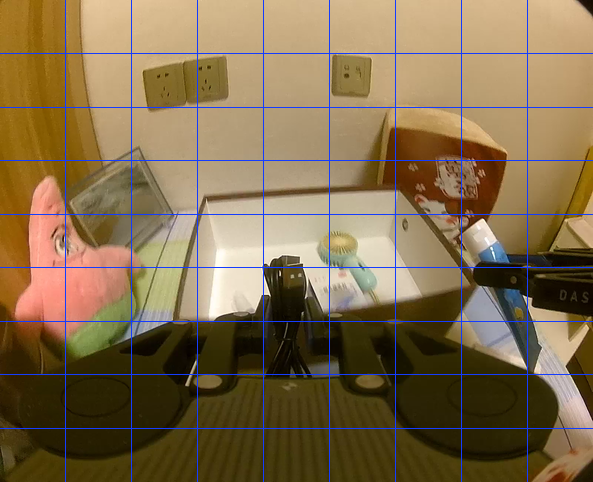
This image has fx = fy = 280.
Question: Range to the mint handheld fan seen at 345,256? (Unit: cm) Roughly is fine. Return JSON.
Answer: {"result_cm": 44}

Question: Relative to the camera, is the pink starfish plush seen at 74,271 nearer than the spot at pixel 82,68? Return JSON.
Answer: {"result": true}

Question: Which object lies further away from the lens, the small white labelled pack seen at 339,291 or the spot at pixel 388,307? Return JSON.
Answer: {"result": "small white labelled pack seen at 339,291"}

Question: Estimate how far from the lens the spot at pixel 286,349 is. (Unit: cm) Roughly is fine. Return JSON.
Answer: {"result_cm": 13}

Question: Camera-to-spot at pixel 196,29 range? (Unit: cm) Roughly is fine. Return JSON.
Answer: {"result_cm": 40}

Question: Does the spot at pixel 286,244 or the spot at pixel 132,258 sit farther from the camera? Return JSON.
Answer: {"result": "spot at pixel 286,244"}

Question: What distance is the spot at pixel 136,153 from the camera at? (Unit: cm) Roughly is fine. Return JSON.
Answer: {"result_cm": 50}

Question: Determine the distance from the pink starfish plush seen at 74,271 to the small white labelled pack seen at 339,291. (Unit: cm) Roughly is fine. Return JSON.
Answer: {"result_cm": 35}

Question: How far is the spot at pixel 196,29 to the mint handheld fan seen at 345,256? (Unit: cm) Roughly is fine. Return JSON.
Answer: {"result_cm": 50}

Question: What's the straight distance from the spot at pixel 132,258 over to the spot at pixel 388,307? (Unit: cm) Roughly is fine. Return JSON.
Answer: {"result_cm": 38}

